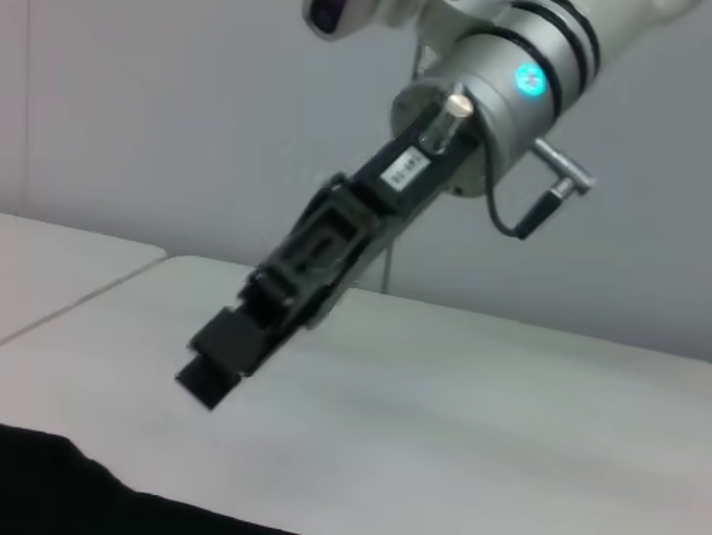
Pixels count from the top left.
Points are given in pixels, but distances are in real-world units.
| distance between pixel <452, 312> and pixel <260, 160> | 0.222 m |
| pixel <452, 312>/pixel <117, 491> closer to camera | Pixel <117, 491> |
| farther of pixel <52, 503> and pixel <695, 111> | Pixel <695, 111> |
